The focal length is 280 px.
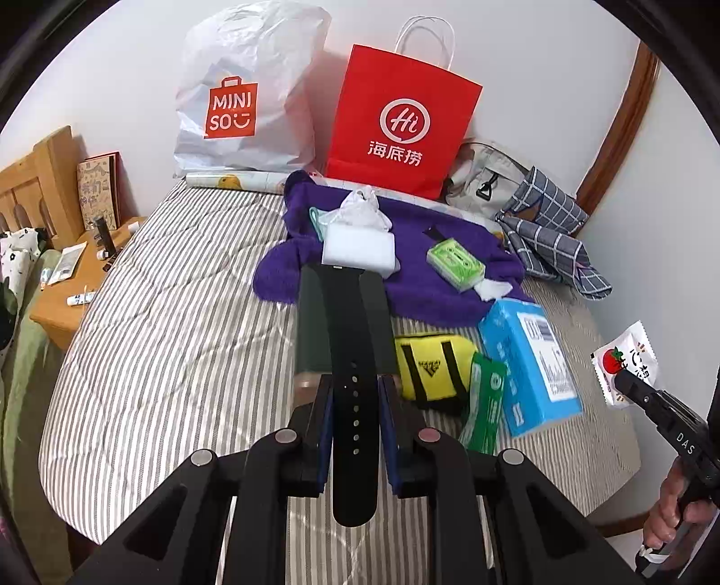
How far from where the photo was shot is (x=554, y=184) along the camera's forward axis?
426mm

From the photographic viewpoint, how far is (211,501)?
5.2 centimetres

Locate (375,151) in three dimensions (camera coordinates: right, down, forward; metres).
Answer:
(0.036, -0.283, 0.427)

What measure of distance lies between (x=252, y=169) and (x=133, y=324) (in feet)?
1.006

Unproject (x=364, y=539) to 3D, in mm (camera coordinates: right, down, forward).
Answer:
(7, 183, 167)

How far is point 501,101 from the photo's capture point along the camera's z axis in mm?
415

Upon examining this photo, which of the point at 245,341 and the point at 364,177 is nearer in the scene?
the point at 245,341

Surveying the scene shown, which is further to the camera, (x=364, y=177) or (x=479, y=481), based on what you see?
(x=364, y=177)

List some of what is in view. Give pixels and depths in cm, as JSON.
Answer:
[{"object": "white block", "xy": [357, 249], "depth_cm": 29.9}, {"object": "dark green box", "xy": [311, 324], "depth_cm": 20.8}, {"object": "white plastic bag", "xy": [242, 91], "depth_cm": 28.3}, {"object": "green packet", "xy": [484, 405], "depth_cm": 24.6}, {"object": "yellow pouch", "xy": [428, 369], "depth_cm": 26.6}, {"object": "blue tissue pack", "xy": [525, 360], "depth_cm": 24.7}]

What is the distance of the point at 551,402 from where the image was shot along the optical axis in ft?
0.709

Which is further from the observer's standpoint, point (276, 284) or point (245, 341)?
point (276, 284)

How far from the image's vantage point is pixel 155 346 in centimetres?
22.2

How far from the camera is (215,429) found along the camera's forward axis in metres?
0.196

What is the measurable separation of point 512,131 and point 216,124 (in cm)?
61.8

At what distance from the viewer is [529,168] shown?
428mm

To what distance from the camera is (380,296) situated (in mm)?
245

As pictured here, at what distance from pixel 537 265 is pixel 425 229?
0.225 meters

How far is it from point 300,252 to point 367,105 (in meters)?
0.287
